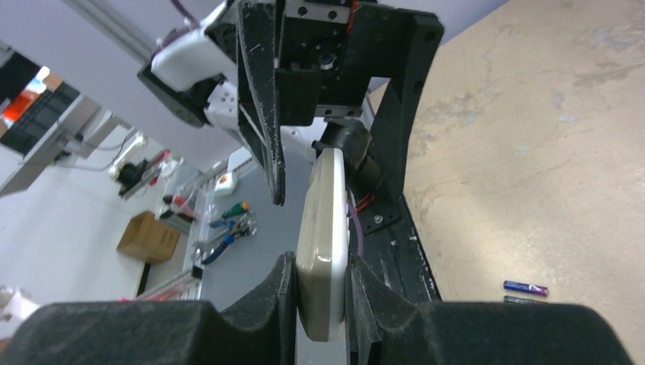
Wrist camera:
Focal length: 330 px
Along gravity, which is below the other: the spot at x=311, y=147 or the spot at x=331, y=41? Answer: the spot at x=311, y=147
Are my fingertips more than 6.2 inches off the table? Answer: yes
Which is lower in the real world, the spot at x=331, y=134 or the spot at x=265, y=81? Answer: the spot at x=331, y=134
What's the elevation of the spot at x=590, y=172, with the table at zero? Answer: 0 inches
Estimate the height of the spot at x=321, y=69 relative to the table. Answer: 13 inches
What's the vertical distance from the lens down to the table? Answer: 17 inches
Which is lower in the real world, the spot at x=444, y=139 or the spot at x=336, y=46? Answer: the spot at x=444, y=139
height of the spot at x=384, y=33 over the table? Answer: 12 inches
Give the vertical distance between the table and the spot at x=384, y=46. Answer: 12 inches
